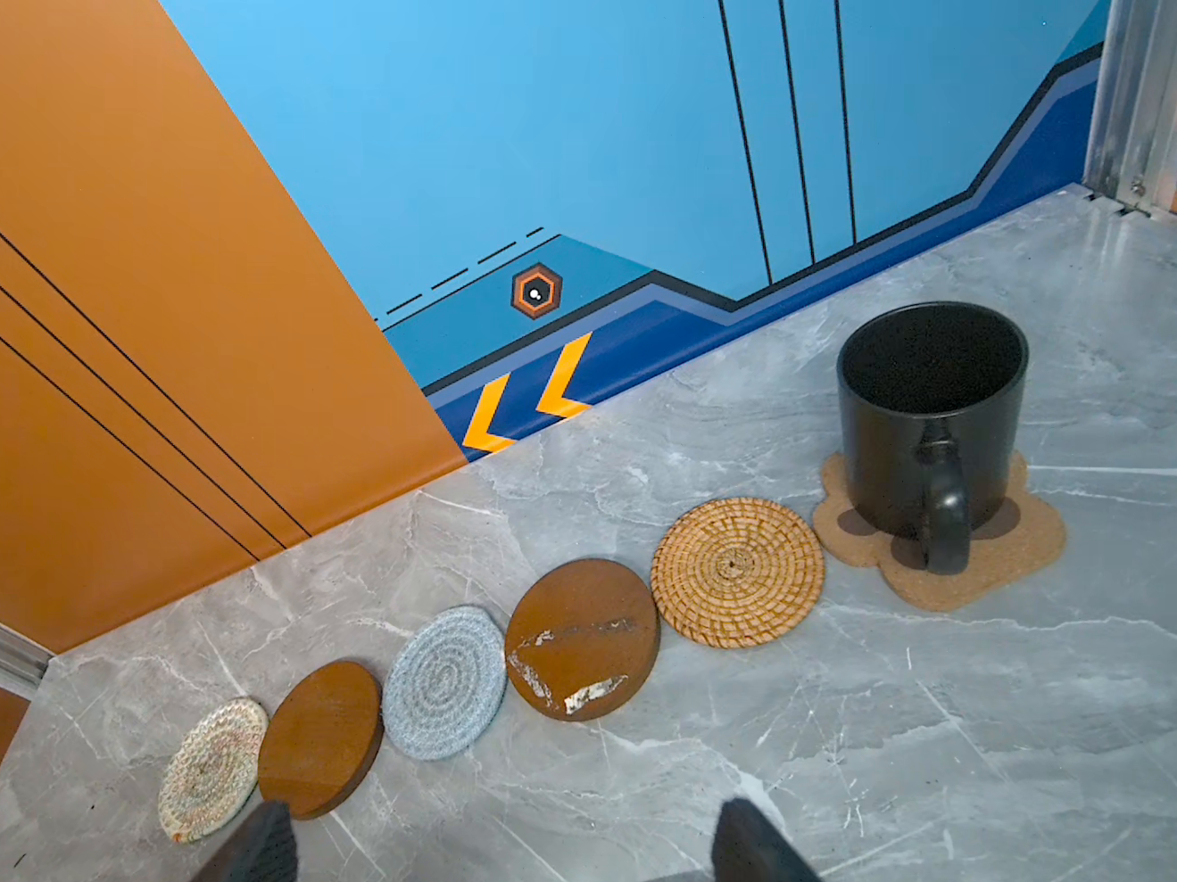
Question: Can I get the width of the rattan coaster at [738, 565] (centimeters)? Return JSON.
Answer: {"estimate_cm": 10.5}

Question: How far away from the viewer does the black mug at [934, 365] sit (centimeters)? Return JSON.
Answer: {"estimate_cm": 34.0}

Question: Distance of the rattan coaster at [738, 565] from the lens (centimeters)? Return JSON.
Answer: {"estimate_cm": 39.0}

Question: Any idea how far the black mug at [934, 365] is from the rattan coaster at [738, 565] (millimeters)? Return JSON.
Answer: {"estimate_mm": 154}

